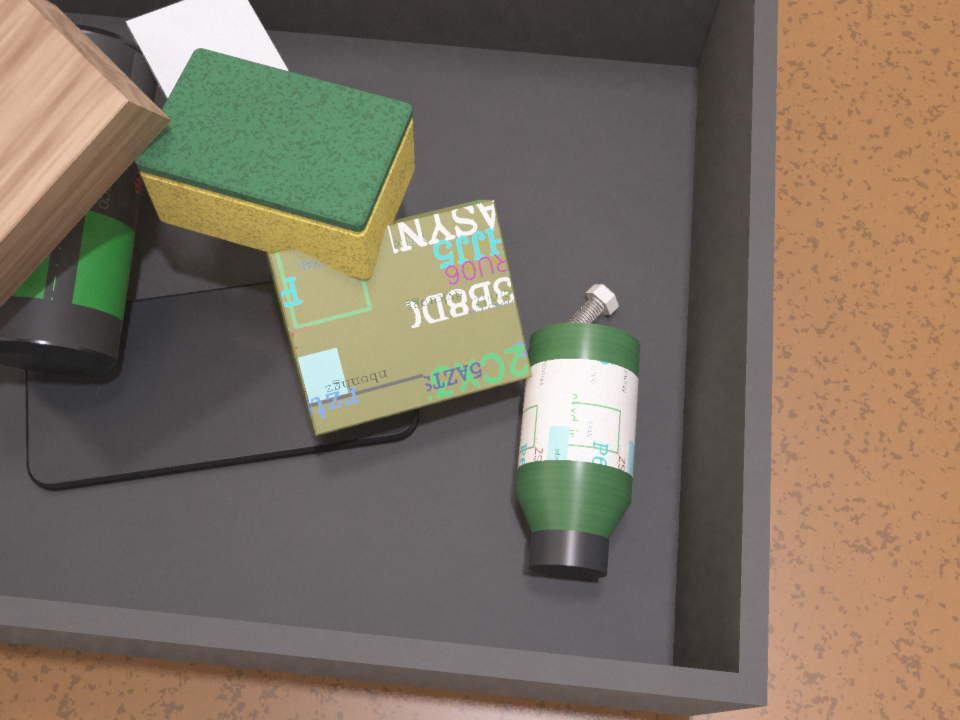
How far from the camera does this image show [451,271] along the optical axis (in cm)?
41.8

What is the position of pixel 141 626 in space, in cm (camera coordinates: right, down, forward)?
(-9.8, 7.7, 31.9)

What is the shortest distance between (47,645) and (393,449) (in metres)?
0.152

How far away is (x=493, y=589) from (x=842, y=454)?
15.7 centimetres

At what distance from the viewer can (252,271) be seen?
0.483 metres

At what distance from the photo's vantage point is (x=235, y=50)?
0.450m

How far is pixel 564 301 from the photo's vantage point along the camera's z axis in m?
0.479

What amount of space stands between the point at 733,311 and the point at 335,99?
0.161 meters

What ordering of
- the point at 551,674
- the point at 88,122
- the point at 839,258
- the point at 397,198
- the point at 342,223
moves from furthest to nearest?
the point at 839,258 → the point at 397,198 → the point at 342,223 → the point at 88,122 → the point at 551,674

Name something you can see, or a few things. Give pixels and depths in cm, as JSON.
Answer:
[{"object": "sponge", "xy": [280, 161], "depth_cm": 38.5}, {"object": "box", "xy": [404, 319], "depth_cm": 41.7}]

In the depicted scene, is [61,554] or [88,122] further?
[61,554]

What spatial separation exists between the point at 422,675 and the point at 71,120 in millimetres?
208

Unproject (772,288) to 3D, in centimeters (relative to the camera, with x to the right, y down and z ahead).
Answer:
(9.4, -2.3, 35.4)

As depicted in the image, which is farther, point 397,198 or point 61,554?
point 61,554

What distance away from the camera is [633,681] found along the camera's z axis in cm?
31.4

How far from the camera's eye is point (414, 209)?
493 millimetres

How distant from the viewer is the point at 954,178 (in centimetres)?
50.2

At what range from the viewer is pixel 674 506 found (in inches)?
17.67
